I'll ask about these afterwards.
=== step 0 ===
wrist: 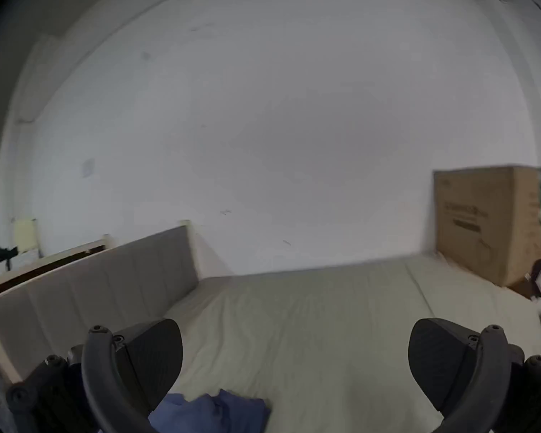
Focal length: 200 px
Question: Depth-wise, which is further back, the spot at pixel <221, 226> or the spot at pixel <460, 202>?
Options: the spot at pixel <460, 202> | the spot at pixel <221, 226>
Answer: the spot at pixel <221, 226>

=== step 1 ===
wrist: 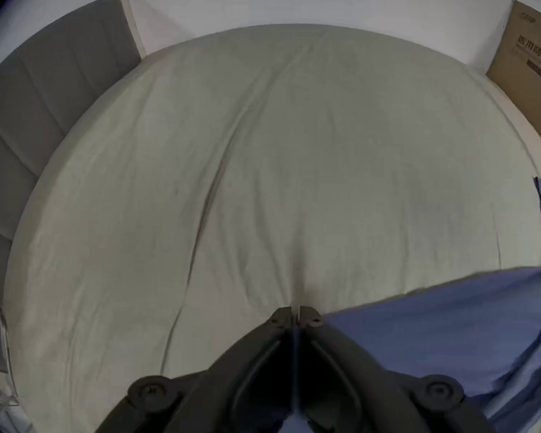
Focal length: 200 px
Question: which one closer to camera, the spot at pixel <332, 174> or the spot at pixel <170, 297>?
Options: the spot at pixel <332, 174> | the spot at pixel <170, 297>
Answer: the spot at pixel <170, 297>

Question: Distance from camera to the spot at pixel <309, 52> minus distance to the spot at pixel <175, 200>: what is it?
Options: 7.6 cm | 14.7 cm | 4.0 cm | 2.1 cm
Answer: 14.7 cm

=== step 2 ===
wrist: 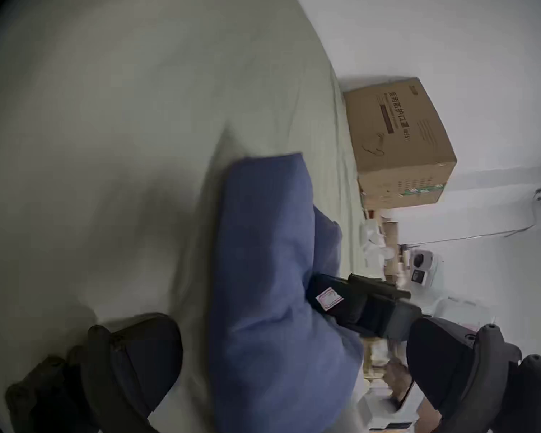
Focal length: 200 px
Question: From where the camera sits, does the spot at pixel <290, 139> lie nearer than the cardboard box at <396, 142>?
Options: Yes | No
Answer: Yes

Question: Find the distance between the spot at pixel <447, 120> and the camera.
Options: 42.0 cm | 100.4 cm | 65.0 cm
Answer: 100.4 cm

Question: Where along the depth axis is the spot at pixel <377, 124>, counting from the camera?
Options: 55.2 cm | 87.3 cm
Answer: 87.3 cm

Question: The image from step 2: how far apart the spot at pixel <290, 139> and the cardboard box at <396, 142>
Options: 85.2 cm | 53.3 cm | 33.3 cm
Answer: 85.2 cm

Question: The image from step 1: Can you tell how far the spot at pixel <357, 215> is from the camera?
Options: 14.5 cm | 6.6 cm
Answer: 14.5 cm

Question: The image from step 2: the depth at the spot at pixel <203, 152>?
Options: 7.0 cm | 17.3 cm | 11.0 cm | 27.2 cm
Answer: 11.0 cm

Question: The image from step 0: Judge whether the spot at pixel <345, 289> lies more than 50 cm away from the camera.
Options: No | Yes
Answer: Yes

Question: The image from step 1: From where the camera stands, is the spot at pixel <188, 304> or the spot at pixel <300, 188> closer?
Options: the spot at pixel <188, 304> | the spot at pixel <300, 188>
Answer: the spot at pixel <188, 304>

